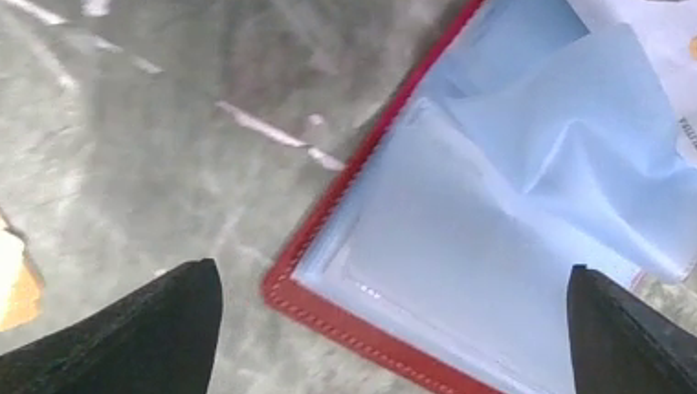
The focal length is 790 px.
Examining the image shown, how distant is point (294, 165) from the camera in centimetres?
21.8

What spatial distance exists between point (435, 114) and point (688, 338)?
4.80 inches

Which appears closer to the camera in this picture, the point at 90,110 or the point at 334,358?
the point at 90,110

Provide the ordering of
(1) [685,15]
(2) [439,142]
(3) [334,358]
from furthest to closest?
(3) [334,358], (2) [439,142], (1) [685,15]

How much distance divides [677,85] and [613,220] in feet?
0.138

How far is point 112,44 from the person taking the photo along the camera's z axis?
19.9 cm

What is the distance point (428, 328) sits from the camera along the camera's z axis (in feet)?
0.767

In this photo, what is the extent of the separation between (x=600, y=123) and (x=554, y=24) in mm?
30

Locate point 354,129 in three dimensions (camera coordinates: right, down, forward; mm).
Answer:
(2, -19, 218)

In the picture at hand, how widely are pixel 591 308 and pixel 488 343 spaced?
0.114 m

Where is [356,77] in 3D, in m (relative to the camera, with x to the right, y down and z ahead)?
(0.003, -0.032, 0.213)

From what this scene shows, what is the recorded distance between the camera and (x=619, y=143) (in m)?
0.216

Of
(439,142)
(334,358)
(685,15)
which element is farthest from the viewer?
(334,358)

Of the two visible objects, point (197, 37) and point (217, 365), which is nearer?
point (197, 37)

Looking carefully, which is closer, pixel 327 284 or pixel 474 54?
pixel 474 54

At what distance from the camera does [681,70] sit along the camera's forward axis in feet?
0.664

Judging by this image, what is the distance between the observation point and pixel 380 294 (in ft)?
0.755

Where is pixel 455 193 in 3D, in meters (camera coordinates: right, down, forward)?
(0.031, -0.001, 0.221)

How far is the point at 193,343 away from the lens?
0.451 feet

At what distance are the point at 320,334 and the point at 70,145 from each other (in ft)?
0.287

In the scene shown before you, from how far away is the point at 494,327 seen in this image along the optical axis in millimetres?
234

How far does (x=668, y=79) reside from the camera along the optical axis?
20.5 centimetres

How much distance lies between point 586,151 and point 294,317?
96mm
